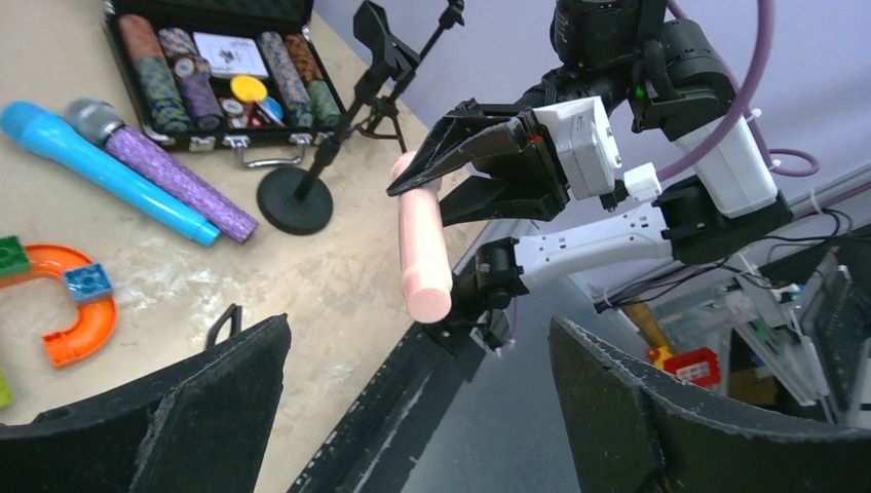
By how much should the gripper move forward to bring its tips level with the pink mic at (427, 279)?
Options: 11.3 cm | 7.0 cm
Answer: 7.0 cm
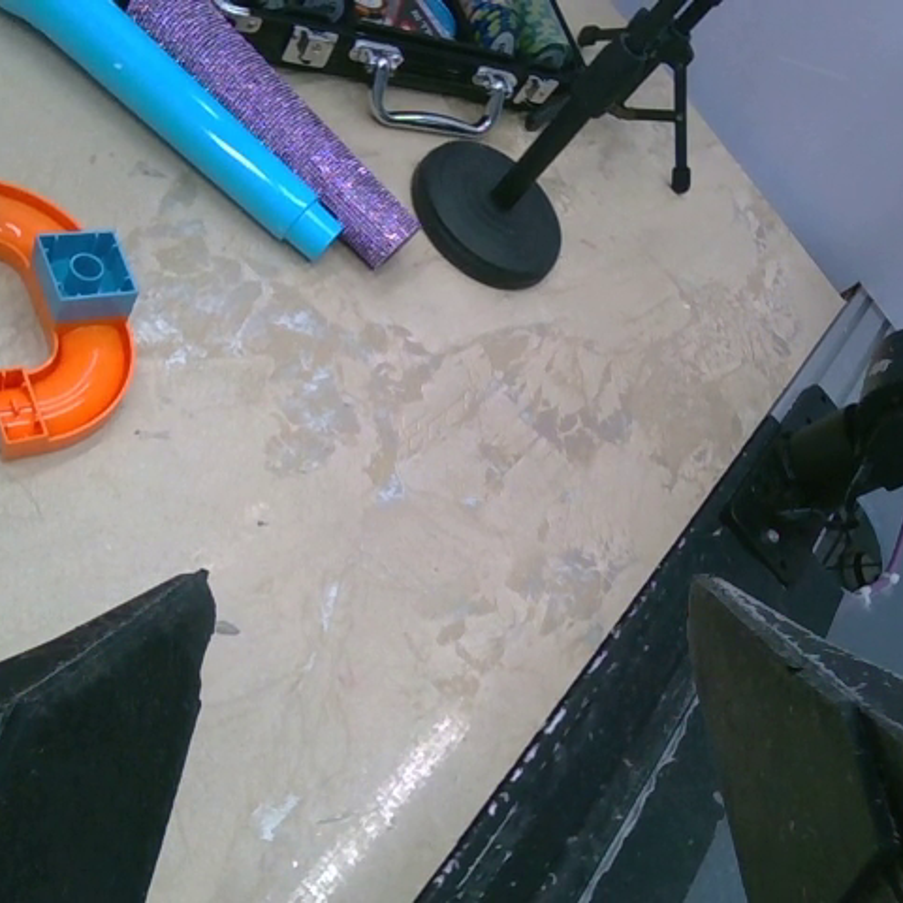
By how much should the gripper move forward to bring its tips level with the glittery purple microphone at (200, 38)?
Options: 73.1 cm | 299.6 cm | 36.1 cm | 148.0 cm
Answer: 36.1 cm
